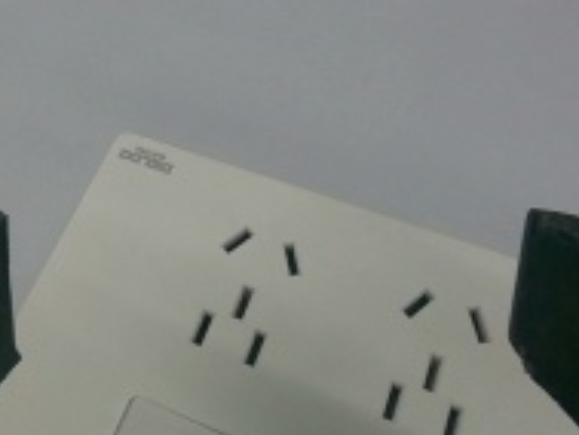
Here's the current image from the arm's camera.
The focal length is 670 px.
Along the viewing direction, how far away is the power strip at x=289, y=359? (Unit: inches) Roughly 5.9 inches.
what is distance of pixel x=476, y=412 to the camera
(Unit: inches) Roughly 5.8 inches.
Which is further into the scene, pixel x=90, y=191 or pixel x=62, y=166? Pixel x=62, y=166.
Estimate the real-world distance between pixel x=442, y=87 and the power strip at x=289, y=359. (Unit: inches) Roughly 4.4 inches.
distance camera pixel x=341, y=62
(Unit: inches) Roughly 8.7 inches.
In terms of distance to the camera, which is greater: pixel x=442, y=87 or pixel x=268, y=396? Pixel x=442, y=87.
